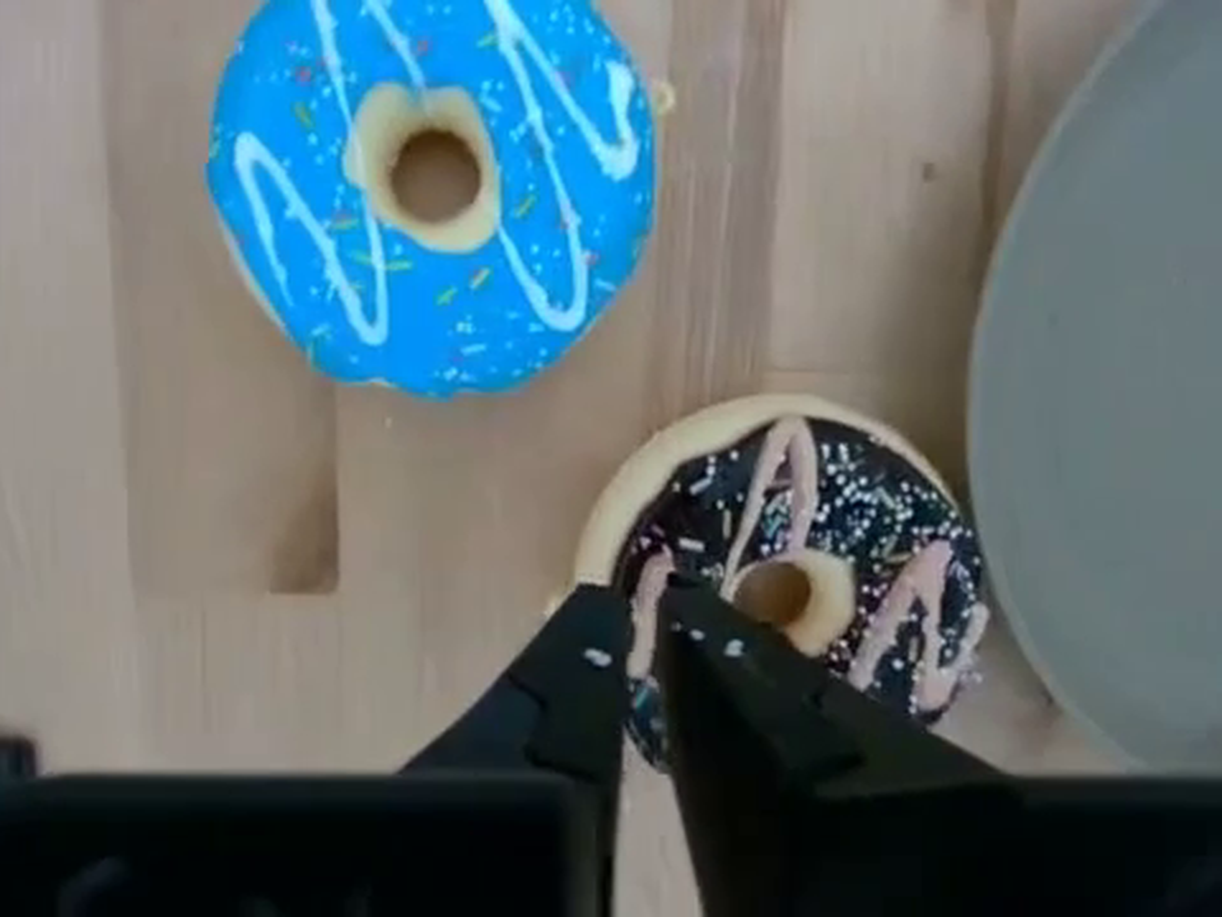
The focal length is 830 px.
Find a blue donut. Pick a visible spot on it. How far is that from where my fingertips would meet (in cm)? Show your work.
Where the fingertips would meet: pixel (639, 601), depth ≈ 10.9 cm
Blue donut: pixel (434, 309), depth ≈ 14.7 cm
Forward = object depth - fingertip depth = 14.7 - 10.9 = 3.8 cm
Right of the fingertips ≈ -3.3 cm
Down from the fingertips ≈ -4.6 cm
Total distance = sqrt(forward^2 + right^2 + down^2) = sqrt(3.8^2 + (-3.3)^2 + (-4.6)^2) = 6.8 cm
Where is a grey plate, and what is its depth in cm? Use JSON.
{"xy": [1169, 436], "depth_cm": 17.1}
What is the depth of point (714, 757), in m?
0.075
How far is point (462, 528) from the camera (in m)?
0.179
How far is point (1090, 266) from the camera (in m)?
0.162
